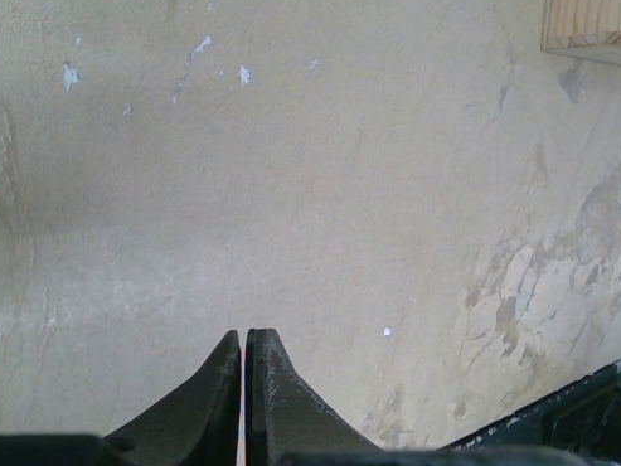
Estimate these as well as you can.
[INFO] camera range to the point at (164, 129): 0.208 m
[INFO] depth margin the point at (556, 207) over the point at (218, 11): 0.193 m
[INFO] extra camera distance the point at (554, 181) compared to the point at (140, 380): 0.181 m
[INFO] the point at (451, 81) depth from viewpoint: 0.310 m
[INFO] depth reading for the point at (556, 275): 0.427 m
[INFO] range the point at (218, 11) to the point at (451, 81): 0.150 m
